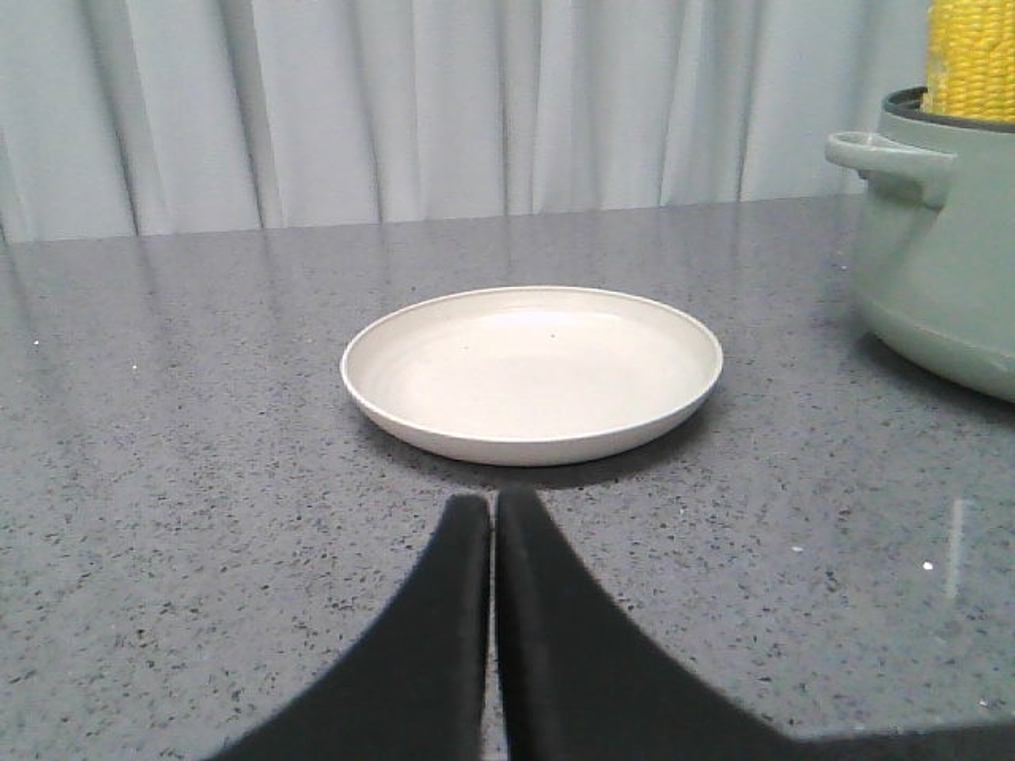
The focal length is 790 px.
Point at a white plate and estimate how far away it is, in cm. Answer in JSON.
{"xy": [541, 373], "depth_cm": 43.8}
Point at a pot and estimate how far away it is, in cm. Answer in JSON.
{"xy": [936, 237], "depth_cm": 37.2}
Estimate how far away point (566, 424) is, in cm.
38.5
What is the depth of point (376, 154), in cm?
79.9
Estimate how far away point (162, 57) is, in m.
0.732
